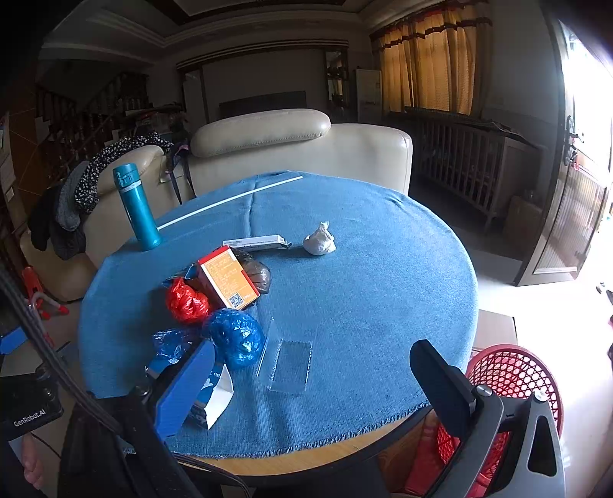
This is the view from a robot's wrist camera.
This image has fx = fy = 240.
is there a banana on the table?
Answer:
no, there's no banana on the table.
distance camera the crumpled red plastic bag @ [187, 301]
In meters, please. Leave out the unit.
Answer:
0.245
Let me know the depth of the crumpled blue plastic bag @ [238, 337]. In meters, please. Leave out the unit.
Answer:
0.222
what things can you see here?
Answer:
table, bottle, boxes, crumpled bags, sofa, curtains, basket
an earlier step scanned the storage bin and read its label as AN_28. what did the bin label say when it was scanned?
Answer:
the bin label said AN_28.
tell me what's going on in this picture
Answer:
a gripper is in front of a cloth-covered table with a few scattered items on it, in a living room with a sofa behind.
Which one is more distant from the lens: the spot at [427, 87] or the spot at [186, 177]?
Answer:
spot at [427, 87]
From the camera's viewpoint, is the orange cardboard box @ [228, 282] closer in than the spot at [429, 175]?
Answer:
Yes
